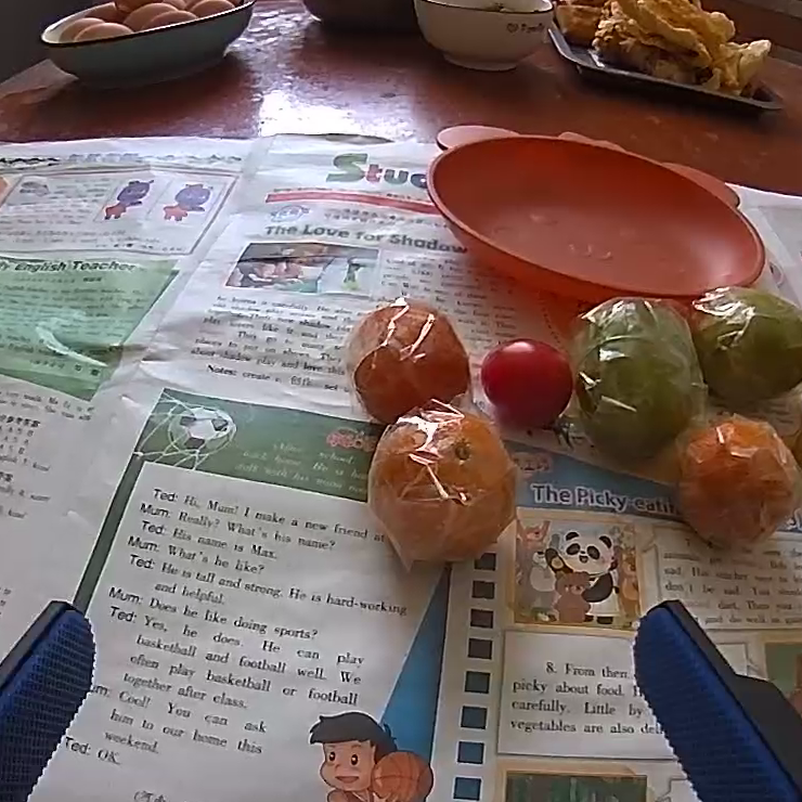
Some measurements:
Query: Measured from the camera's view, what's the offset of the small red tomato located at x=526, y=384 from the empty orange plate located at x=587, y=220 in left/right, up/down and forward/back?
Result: left: 6 centimeters, down: 9 centimeters, back: 10 centimeters
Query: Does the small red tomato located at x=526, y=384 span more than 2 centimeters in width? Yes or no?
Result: yes
